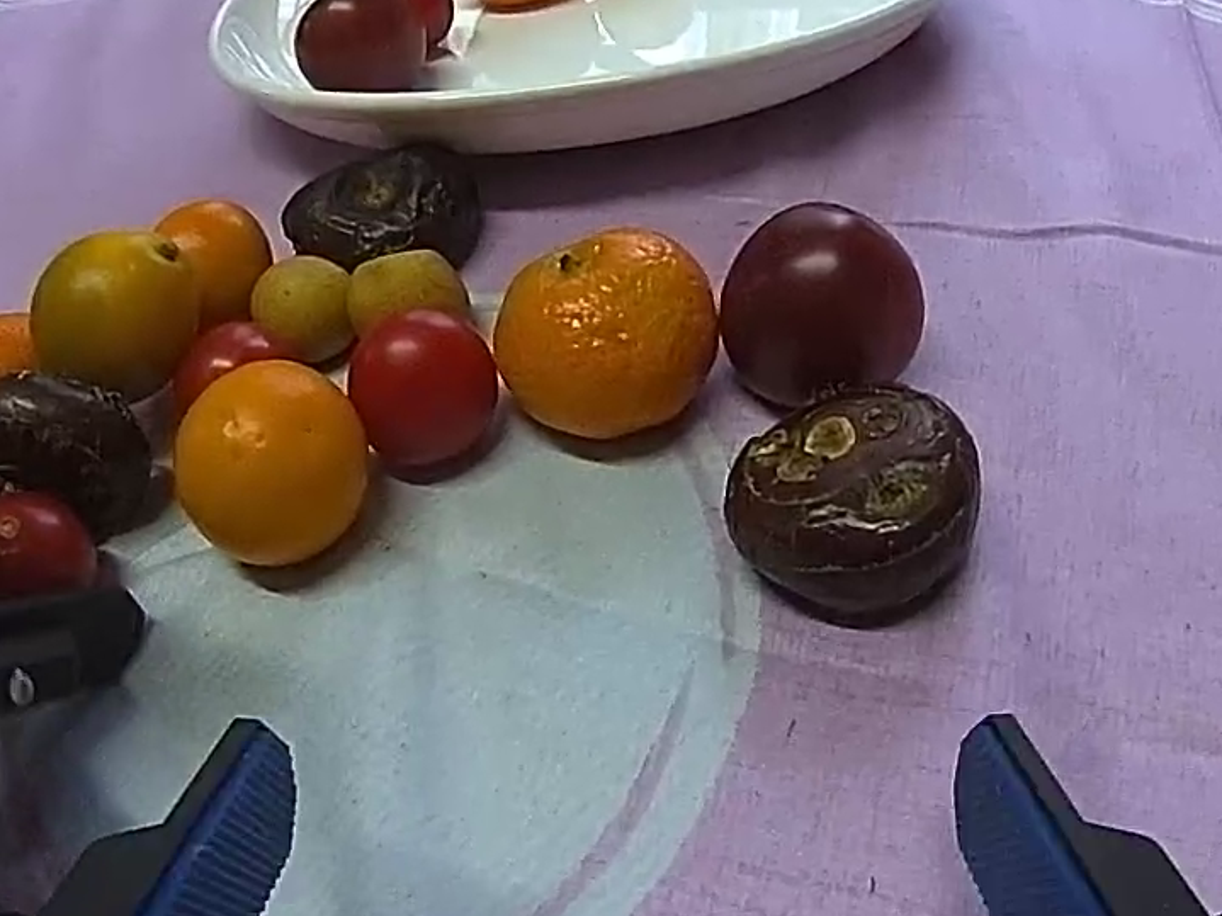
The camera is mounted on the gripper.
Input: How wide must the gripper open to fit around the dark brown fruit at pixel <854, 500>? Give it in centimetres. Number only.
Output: 4.0
